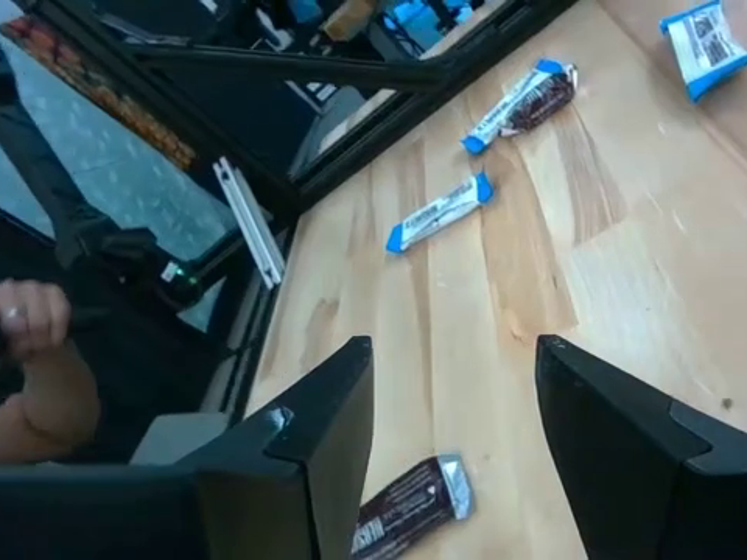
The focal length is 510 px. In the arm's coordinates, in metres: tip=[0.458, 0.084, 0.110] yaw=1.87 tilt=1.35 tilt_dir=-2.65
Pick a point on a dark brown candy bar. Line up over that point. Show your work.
Dark brown candy bar: pixel (427, 498)
Going straight down, the gripper lands at: (675, 548)
Error right in the picture ≈ -0.089 m
Error up in the picture ≈ 0.043 m
Picture right, in the arm's axes = (cos(yaw), sin(yaw)) = (cos(1.87), sin(1.87)) = (-0.295, 0.956)
Picture up, in the arm's axes = (-sin(yaw), cos(yaw)) = (-0.956, -0.295)
Move = error right · picture right + error up · picture up = -0.089 · (-0.295, 0.956) + 0.043 · (-0.956, -0.295) = (-0.015, -0.098) m
Target = tip + move = (0.458, 0.084) + (-0.015, -0.098) = (0.443, -0.014) m
Distance to move = √((-0.015)² + (-0.098)²) = 0.099 m
Lined up already (within 0.02 m)? 0.099 ≥ 0.02, so no
